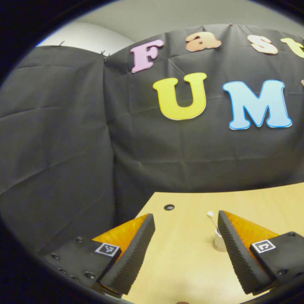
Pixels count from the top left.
Estimate the camera's range to the spot at (146, 116). Answer in meters. 0.874m
So how far away from us is the spot at (200, 227) in this picture in meters? 0.449m
Can you tell how far the spot at (170, 128) is from the camera in meters? 0.816m
What's the distance to the spot at (96, 117) from the camera position in meters? 0.953m
